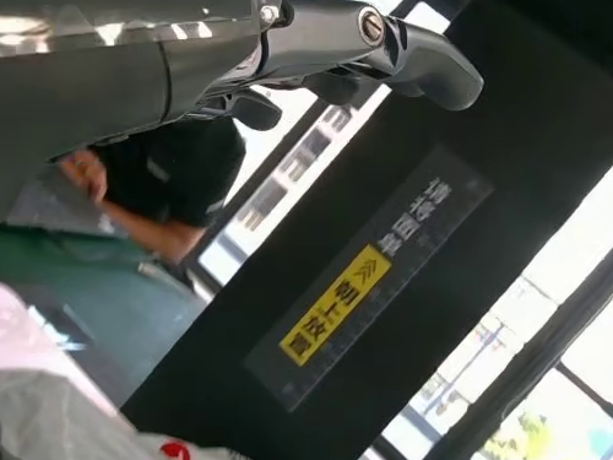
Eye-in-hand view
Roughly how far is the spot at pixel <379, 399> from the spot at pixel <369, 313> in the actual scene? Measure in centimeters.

5.3cm

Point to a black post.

<397, 283>

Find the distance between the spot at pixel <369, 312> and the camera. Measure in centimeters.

34.0cm

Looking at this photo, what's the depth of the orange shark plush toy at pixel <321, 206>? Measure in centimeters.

no orange shark plush toy visible

